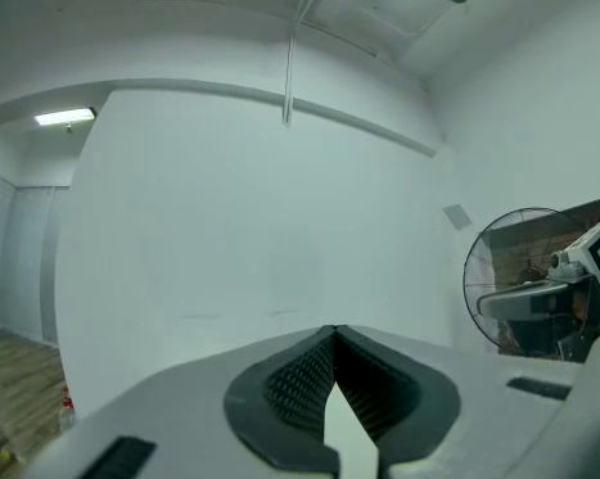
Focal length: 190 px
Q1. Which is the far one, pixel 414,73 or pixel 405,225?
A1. Pixel 414,73

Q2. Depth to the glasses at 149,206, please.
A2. This photo doesn't show any glasses.

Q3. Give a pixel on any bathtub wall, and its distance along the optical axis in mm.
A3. I can't tell, because I don't see any bathtub wall.

